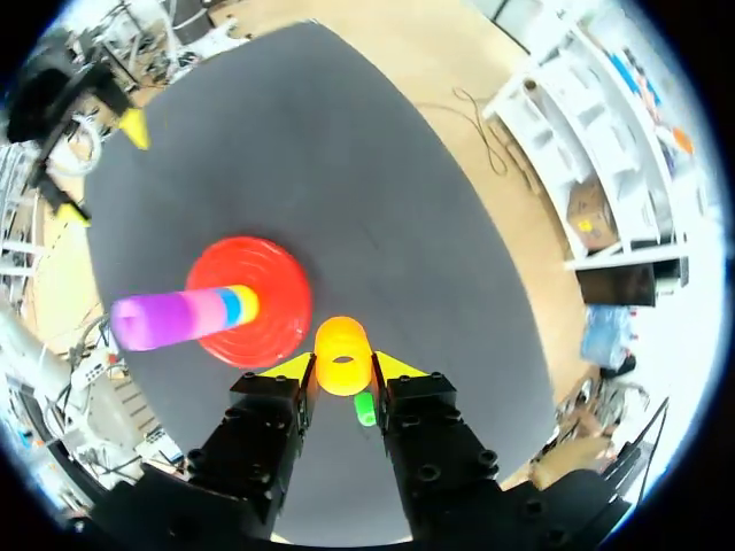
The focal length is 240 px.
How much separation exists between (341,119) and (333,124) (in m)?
0.015

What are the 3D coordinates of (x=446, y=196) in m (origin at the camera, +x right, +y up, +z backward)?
(0.137, 0.106, -0.330)

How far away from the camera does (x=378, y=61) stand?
1.085 metres

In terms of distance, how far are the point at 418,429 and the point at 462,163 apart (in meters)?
1.300

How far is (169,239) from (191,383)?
0.227 m

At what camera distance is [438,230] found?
32.6cm

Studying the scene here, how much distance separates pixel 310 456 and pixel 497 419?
334mm

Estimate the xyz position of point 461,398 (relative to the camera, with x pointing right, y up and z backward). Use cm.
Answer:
(17.1, -20.8, -31.9)

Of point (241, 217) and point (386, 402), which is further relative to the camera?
point (241, 217)

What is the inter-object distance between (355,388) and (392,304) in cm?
21.8

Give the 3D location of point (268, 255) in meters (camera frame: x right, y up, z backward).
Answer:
(-0.104, 0.016, -0.285)

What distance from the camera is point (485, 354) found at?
1.065ft

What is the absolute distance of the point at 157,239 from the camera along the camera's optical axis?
0.951ft

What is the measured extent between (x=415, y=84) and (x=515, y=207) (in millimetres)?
914

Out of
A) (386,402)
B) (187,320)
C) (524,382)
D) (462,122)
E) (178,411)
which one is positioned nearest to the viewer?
(386,402)

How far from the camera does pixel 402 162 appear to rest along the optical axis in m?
0.326

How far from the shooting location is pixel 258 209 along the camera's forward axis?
1.007 ft

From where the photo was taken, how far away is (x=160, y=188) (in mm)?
292

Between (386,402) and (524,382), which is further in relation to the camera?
(524,382)

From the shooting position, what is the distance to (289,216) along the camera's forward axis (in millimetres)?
310

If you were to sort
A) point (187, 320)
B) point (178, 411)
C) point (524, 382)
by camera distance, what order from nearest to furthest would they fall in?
point (187, 320) < point (178, 411) < point (524, 382)

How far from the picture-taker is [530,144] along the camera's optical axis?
3.194ft

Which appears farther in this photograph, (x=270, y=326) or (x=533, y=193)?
(x=533, y=193)
